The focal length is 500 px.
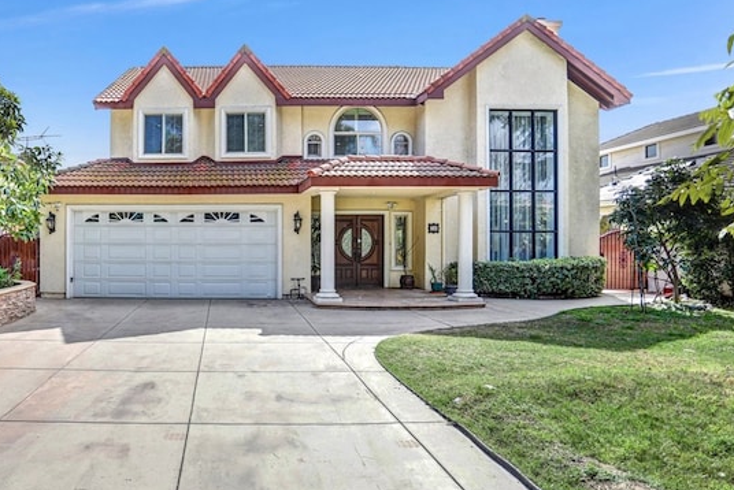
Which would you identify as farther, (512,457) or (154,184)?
(154,184)

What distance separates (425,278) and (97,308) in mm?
9804

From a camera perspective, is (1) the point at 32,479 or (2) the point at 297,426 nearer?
(1) the point at 32,479

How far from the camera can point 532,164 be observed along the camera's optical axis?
16647 millimetres

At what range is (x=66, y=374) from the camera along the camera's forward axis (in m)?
6.59

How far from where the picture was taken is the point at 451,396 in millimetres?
5941

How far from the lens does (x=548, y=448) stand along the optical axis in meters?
4.54

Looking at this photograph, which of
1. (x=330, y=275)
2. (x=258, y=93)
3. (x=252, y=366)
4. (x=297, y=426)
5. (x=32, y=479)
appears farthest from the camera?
(x=258, y=93)

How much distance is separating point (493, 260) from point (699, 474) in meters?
12.3

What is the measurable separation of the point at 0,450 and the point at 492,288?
13306 millimetres

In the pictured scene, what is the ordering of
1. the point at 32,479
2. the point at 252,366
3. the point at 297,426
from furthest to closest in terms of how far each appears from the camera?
the point at 252,366 > the point at 297,426 > the point at 32,479

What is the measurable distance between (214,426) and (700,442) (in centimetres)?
457

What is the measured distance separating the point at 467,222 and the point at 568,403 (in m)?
8.51

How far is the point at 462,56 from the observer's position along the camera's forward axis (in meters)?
16.3

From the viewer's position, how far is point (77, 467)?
4014 millimetres

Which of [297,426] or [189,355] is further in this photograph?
[189,355]

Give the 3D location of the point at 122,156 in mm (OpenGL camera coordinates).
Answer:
(-8117, 2934, -16162)

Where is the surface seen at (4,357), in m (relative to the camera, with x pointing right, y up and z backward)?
(-5.56, -1.74, -7.41)

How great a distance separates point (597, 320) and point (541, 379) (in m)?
5.84

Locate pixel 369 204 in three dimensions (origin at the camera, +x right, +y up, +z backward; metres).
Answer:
(0.06, 1.39, -17.08)

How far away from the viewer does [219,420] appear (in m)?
5.15

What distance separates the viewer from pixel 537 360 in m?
7.45

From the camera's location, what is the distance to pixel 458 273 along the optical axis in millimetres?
14781
